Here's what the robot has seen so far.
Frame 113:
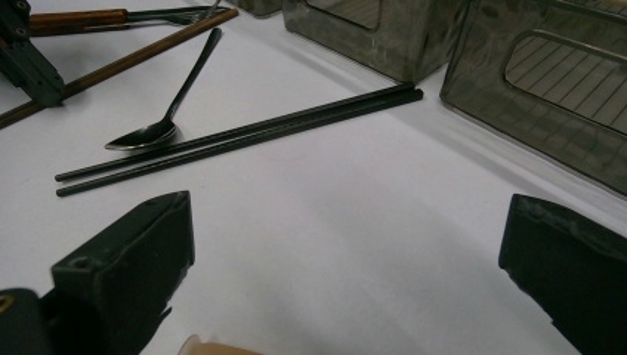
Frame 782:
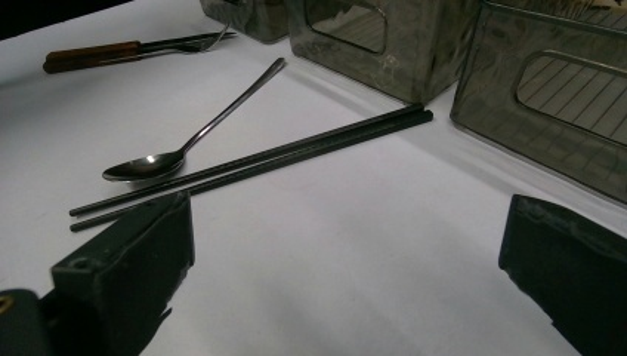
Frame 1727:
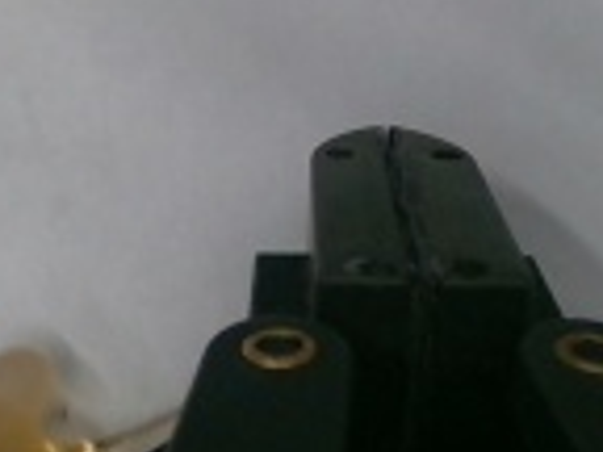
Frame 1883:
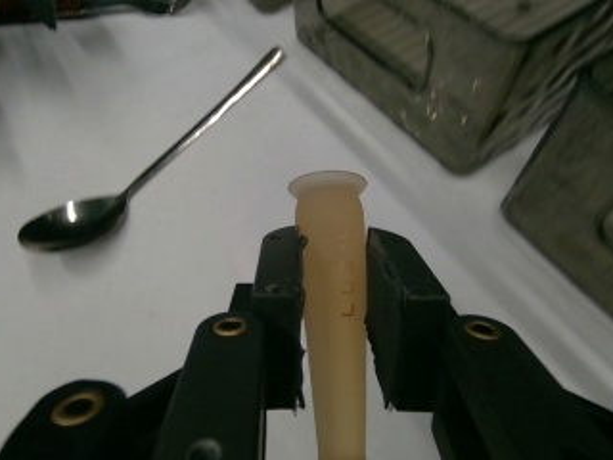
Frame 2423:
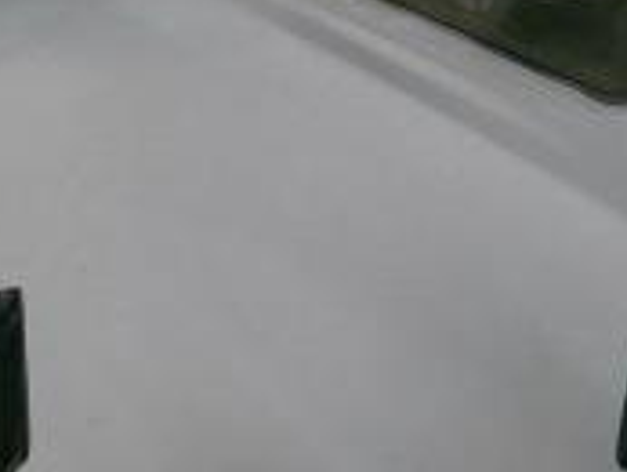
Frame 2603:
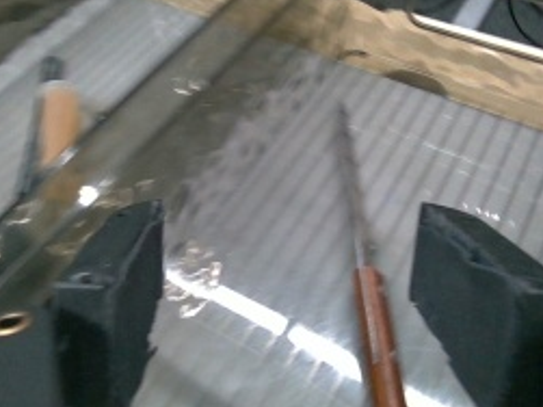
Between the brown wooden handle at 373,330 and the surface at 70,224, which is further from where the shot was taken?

brown wooden handle at 373,330

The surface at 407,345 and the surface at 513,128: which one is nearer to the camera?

surface at 407,345

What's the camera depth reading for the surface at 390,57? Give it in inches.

11.1

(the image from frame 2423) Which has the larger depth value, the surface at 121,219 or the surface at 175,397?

surface at 121,219

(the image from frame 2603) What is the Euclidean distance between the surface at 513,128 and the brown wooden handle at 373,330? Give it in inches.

5.7

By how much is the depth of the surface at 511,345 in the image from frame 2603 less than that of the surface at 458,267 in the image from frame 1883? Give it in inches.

4.4

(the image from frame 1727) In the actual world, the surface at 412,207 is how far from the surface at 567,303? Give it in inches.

1.5

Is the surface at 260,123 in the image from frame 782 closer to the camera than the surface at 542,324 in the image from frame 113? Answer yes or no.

No.

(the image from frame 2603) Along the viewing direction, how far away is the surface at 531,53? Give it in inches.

9.7

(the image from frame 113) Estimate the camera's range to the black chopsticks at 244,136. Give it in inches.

8.3

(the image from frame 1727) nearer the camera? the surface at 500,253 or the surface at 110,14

surface at 500,253

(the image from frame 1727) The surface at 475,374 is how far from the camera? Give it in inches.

3.0

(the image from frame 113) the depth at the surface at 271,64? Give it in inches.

10.6

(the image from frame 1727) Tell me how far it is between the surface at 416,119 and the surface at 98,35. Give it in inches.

1.7

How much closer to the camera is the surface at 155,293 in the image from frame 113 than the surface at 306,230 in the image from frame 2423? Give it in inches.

5.3

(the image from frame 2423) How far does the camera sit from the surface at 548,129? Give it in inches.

8.6

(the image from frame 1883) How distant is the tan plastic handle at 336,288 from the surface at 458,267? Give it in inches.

4.4

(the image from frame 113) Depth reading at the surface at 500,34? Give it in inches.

6.6

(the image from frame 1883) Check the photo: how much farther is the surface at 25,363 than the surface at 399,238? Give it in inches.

3.2

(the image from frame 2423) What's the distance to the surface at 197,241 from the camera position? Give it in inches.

8.2

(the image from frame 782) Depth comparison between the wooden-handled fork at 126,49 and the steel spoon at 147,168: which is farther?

wooden-handled fork

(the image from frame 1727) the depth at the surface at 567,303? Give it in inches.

4.5

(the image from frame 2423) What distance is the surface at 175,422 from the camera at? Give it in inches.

6.7

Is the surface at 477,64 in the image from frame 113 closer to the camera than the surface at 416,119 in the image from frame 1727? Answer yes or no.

No.

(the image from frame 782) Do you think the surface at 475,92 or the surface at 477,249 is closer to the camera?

surface at 477,249

